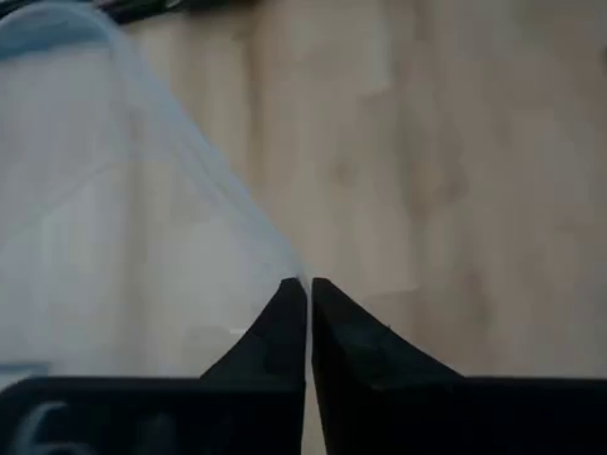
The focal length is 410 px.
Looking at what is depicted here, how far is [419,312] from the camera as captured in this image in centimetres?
33.3

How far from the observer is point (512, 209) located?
342 mm

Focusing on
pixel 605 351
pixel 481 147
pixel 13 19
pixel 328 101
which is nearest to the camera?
pixel 605 351

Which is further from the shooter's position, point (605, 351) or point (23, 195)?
point (23, 195)

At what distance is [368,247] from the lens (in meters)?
0.35

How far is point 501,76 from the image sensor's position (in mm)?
374

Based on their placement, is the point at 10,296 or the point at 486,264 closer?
the point at 486,264

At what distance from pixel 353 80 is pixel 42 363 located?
1.349 feet

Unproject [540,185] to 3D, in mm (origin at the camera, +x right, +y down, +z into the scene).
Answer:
(190, -34, 343)

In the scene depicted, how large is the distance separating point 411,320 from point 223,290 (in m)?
0.16

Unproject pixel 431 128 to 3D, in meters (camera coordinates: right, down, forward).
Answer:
(0.113, -0.088, 0.373)

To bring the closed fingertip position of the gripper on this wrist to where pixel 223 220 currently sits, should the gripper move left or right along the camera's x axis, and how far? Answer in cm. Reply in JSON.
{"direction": "left", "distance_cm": 7.9}

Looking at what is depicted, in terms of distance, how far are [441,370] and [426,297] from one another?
0.28 metres

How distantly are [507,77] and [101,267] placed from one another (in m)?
0.42

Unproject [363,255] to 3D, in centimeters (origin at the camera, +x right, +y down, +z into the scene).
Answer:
(5.0, 2.4, 35.3)

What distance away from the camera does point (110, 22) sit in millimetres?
485

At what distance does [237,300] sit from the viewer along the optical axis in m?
0.36

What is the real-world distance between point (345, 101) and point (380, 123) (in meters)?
0.04

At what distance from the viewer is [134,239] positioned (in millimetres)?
398

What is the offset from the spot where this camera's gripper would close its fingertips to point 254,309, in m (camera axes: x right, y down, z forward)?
(-0.045, 0.052, 0.248)

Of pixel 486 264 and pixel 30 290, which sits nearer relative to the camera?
pixel 486 264

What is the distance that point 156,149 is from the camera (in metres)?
0.42

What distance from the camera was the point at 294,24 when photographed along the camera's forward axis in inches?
16.99

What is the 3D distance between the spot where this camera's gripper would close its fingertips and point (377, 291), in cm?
24.3

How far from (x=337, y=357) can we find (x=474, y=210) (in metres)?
0.30

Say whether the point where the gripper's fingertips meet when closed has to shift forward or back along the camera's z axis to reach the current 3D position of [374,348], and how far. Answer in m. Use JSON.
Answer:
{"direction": "back", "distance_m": 0.040}

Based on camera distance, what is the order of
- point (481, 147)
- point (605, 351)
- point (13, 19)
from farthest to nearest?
point (13, 19) > point (481, 147) > point (605, 351)
